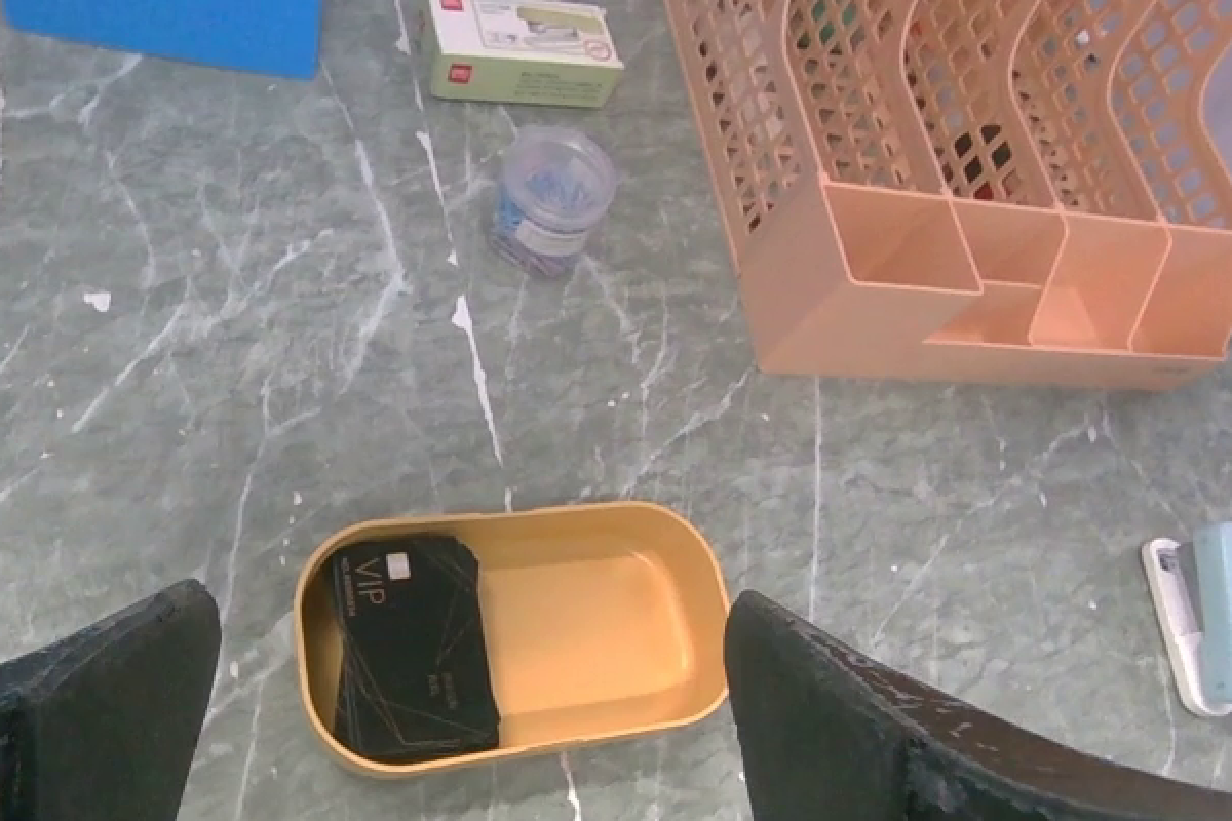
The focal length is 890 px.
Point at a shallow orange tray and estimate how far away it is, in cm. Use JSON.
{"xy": [600, 583], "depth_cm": 42.6}
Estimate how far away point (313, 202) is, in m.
0.475
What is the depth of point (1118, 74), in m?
0.642
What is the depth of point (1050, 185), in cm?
60.1
